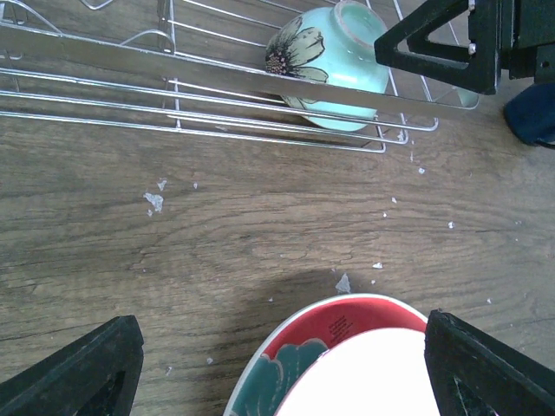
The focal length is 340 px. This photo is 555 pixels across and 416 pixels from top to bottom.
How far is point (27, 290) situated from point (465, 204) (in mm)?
411

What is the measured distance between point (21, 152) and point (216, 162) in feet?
0.427

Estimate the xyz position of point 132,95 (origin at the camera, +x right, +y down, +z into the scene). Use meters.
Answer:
(-0.118, -0.091, 0.267)

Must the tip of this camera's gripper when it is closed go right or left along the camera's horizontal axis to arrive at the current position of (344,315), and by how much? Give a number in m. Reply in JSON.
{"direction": "right", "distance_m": 0.044}

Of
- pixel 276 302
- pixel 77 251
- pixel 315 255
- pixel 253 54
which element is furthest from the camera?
pixel 253 54

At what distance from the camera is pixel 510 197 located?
1.410 feet

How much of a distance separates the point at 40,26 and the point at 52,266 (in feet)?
0.612

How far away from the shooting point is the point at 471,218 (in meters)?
0.383

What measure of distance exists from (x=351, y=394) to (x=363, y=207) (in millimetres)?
167

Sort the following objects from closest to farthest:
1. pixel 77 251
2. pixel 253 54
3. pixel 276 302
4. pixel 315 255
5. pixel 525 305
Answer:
pixel 77 251 → pixel 276 302 → pixel 315 255 → pixel 253 54 → pixel 525 305

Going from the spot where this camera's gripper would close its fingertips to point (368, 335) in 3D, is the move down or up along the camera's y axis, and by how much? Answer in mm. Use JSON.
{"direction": "down", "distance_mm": 40}

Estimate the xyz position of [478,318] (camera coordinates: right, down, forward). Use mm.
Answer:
(195, 107, 333)

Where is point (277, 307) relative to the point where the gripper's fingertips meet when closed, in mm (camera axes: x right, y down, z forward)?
(-3, 37, 159)

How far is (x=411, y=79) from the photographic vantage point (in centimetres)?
42.7

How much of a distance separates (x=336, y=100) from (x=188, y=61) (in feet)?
0.301

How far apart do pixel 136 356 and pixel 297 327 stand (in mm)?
139

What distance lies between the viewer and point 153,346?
212 mm

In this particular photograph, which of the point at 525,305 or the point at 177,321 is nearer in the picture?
the point at 177,321

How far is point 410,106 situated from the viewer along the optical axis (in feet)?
0.743

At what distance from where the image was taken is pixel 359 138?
0.351m

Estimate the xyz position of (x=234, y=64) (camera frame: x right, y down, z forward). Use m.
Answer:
(-0.044, -0.138, 0.320)

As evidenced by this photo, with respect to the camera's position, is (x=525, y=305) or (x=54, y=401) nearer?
(x=54, y=401)

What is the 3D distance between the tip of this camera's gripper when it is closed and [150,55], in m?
0.132

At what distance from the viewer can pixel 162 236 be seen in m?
0.238

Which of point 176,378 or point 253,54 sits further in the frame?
point 253,54

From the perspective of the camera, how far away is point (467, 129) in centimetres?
44.4

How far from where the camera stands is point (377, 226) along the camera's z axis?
1.057 ft
